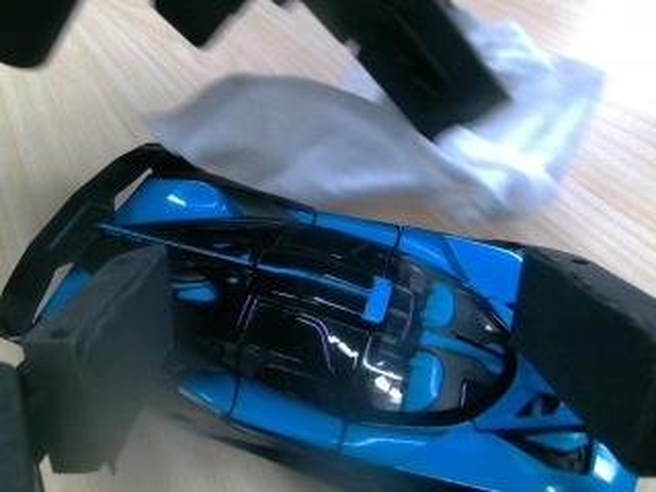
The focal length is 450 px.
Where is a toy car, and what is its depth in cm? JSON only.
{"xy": [347, 359], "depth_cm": 9.6}
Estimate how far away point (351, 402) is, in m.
0.094
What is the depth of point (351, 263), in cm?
10.8
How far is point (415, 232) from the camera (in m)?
0.117
